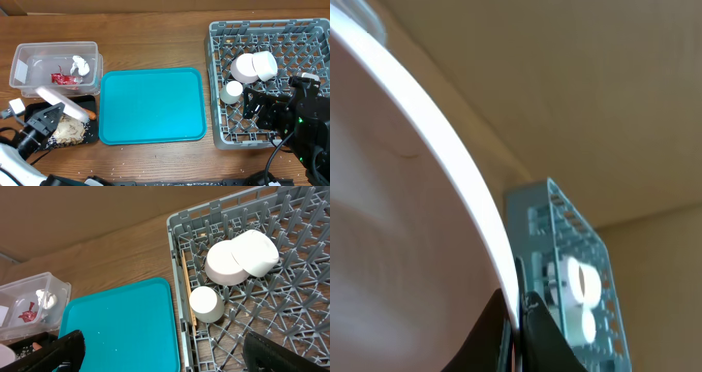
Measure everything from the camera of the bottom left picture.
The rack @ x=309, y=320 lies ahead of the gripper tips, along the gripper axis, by 21.4cm.
